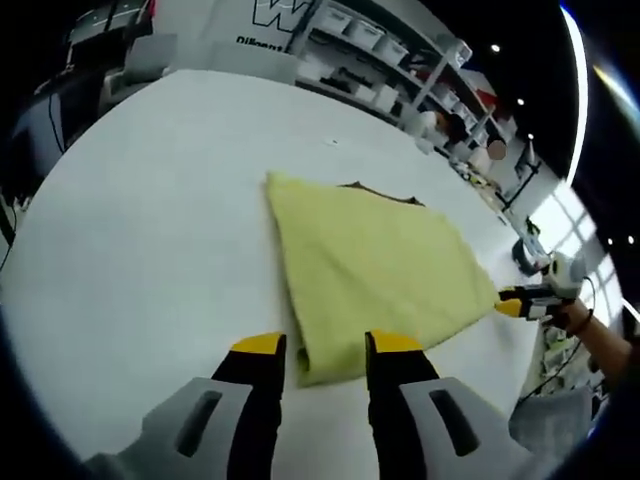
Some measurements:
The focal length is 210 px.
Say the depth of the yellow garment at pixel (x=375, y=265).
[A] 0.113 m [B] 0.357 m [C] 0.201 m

C

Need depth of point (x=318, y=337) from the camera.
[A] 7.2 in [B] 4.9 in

B

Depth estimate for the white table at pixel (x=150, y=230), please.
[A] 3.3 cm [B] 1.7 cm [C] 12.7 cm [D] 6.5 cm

C

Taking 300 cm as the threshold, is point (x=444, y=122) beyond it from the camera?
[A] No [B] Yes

A

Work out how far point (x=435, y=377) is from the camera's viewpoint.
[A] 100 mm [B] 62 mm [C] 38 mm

B

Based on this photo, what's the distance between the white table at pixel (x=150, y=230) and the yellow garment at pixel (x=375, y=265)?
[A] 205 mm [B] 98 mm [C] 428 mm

A

